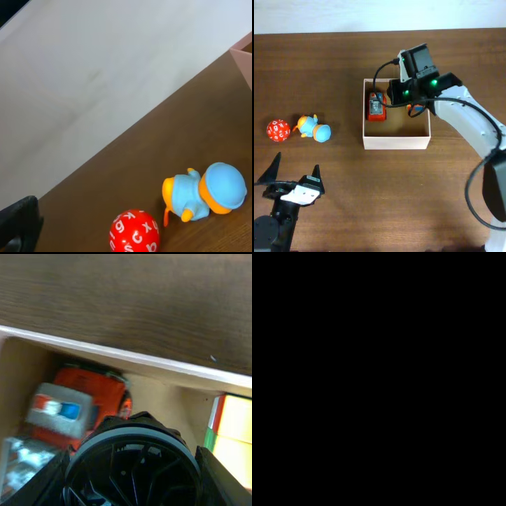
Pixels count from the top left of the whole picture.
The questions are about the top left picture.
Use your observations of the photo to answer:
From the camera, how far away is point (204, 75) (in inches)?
22.33

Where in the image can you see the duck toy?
(206, 193)

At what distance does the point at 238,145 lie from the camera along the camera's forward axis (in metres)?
0.321

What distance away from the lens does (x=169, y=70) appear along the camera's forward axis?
594 mm

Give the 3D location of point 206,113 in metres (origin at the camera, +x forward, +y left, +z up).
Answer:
(0.439, -0.161, 0.026)

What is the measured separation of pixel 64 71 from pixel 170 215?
1.413 feet

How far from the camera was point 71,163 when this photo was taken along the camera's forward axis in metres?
0.686

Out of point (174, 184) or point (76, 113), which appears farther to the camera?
point (76, 113)

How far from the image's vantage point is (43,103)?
61.3 centimetres

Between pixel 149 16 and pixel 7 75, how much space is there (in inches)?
14.62

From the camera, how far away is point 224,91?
0.451 m

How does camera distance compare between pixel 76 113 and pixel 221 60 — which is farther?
pixel 76 113

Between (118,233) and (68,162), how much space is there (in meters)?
0.442

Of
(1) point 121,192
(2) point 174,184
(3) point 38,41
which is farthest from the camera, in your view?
(3) point 38,41

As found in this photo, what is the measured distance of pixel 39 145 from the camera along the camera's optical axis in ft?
2.159

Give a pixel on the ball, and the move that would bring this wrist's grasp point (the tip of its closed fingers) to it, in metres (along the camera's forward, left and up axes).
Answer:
[134,231], offset (0.170, -0.001, -0.089)

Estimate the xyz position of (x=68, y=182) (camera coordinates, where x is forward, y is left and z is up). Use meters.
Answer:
(0.670, 0.163, -0.161)

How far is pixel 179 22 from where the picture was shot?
54.9 cm

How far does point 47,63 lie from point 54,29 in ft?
0.267
